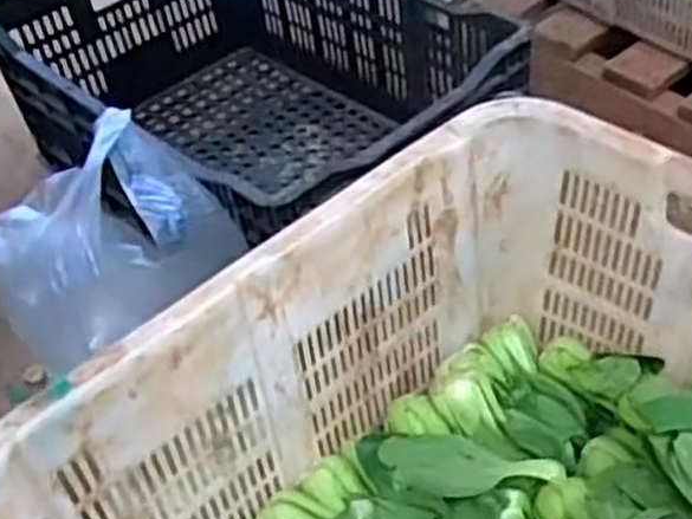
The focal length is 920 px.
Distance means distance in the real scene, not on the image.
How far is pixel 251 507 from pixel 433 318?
26.1 cm

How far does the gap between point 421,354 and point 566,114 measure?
0.953ft

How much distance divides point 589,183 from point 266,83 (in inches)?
26.47

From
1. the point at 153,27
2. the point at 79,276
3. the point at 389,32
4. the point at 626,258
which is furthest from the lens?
the point at 153,27

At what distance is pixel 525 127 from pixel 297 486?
0.406m

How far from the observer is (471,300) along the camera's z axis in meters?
0.952

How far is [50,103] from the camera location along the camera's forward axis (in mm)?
1150

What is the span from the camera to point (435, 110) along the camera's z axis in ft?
3.164

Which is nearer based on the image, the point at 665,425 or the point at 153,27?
the point at 665,425

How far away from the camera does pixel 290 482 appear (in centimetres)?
88.1

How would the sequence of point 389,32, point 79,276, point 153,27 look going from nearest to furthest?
point 79,276 < point 389,32 < point 153,27

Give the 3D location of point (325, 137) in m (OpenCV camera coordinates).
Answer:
(-0.025, -0.163, 1.271)

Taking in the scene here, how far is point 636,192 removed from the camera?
2.659 feet

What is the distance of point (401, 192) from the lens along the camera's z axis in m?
0.806

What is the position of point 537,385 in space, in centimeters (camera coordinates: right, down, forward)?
(20.3, 13.4, 95.0)

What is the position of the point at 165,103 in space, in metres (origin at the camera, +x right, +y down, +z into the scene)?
(-0.258, -0.222, 1.375)

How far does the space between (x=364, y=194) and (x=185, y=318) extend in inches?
7.49

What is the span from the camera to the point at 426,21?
1.148 metres

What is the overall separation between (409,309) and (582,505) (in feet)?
0.822

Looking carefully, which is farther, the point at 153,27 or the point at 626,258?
the point at 153,27

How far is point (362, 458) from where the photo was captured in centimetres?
87.8

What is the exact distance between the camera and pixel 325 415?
88.9 cm

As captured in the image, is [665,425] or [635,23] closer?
[665,425]
